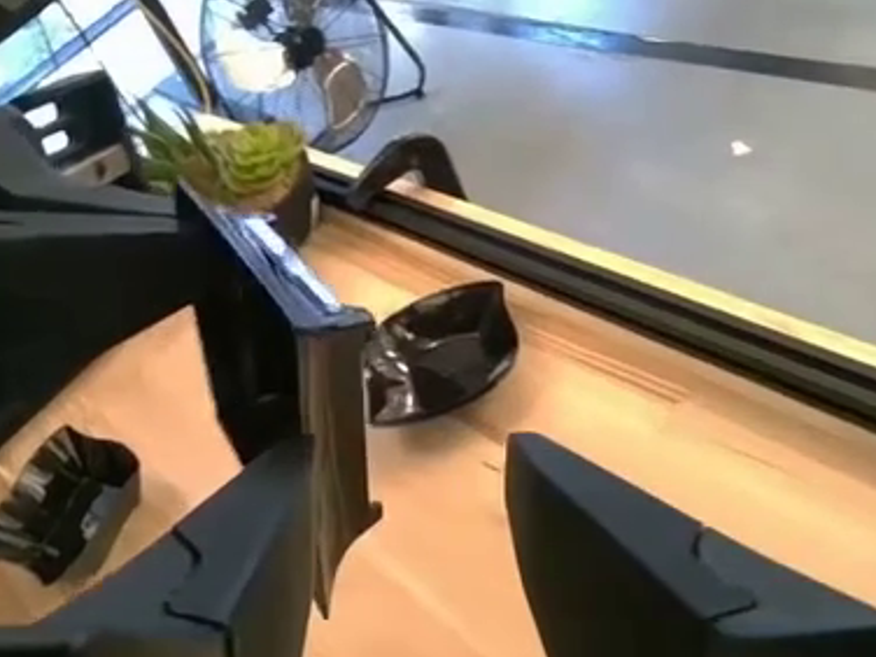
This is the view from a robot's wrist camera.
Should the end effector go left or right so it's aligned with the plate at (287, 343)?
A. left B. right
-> A
